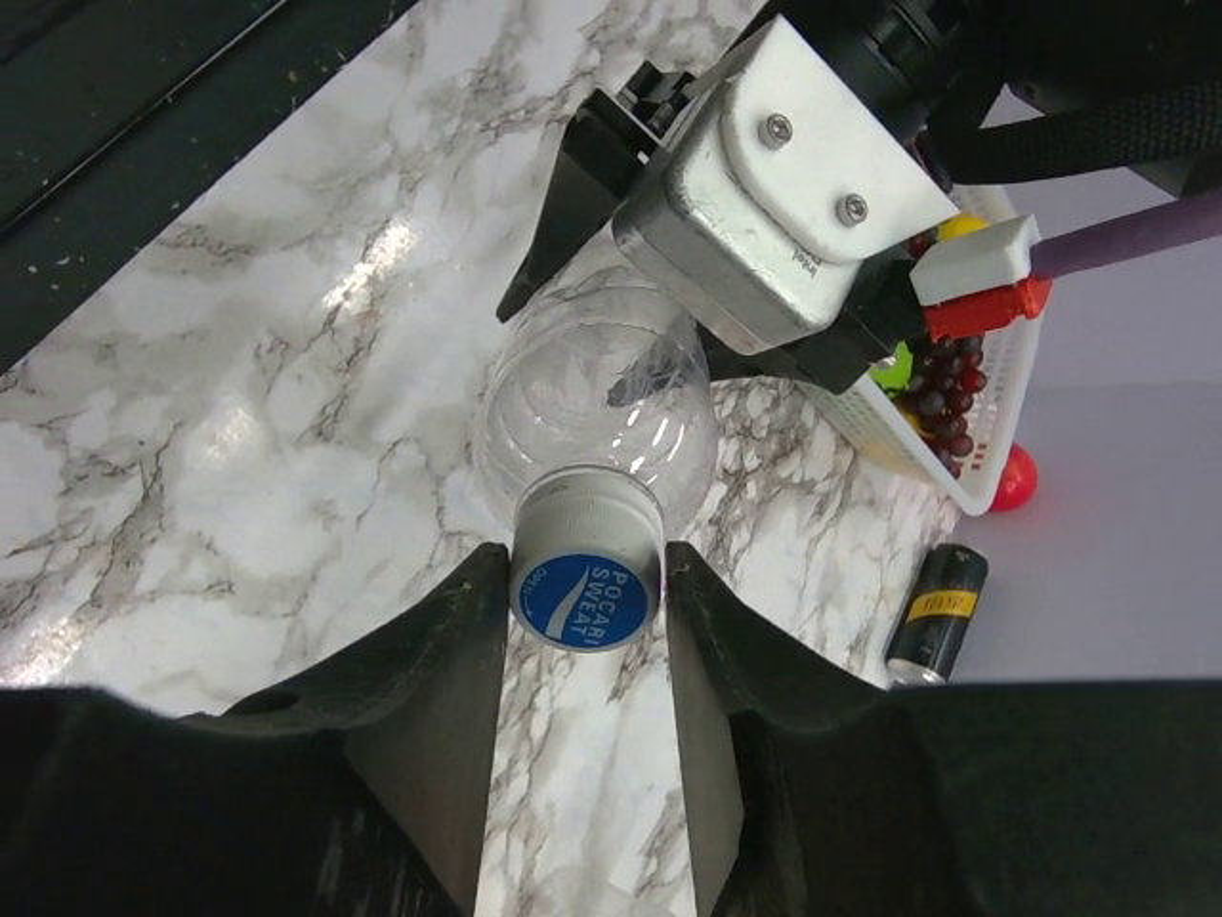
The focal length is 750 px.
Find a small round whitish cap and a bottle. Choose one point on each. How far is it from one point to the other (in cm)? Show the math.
Small round whitish cap: at (587, 533), depth ≈ 13.4 cm
Bottle: at (596, 430), depth ≈ 16.5 cm
Difference in the image plane ≈ 2.0 cm
Depth difference = 16.5 - 13.4 = 3.1 cm
Distance = sqrt(difference in the image plane^2 + depth difference^2) = sqrt(2.0^2 + 3.1^2) = 3.7 cm
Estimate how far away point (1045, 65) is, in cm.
17.3
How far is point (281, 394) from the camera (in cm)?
37.1
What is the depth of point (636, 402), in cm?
16.4
